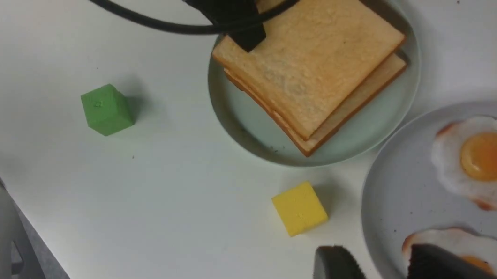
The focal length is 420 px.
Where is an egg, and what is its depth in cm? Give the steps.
Location: (466, 141)
Edges: (464, 120), (464, 196)
Apparent size = 196 - 120 = 76 px
Physical size ~ 6.3 cm
Distance = focal length * physical size / apparent size = 420 * 6.3 / 76 = 34.8 cm
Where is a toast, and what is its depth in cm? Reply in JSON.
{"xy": [330, 40], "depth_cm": 35.6}
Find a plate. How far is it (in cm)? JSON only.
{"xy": [245, 120], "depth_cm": 41.1}
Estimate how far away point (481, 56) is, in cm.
36.7
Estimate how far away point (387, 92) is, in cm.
37.9
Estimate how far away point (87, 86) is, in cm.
46.9
